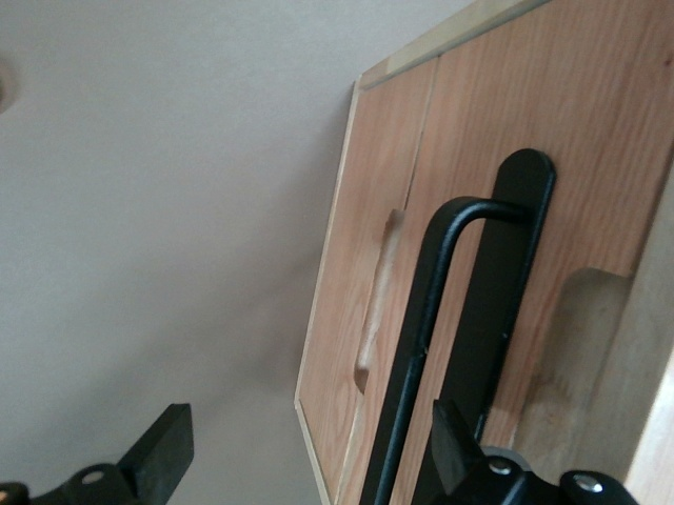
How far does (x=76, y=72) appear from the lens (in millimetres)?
323

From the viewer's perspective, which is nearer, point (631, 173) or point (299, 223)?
point (631, 173)

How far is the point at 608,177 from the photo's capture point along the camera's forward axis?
0.116 m

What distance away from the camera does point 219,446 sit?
42.4 cm

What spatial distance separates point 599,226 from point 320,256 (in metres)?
0.299

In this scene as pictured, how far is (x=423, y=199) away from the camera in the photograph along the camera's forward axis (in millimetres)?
215

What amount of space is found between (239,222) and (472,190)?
25.0 centimetres

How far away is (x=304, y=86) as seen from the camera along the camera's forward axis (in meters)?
0.362

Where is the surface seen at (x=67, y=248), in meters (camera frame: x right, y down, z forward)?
(-0.234, -0.008, 0.349)

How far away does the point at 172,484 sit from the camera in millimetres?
129

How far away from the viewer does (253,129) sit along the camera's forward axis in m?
0.361

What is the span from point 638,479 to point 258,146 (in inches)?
13.35

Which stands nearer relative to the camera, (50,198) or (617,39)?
(617,39)

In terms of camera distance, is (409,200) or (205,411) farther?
(205,411)

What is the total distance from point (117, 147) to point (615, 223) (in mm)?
358

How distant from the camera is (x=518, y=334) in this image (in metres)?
0.138

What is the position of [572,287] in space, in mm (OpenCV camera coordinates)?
(70, 9, 123)

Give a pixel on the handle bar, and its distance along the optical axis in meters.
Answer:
[421, 337], 0.136 meters
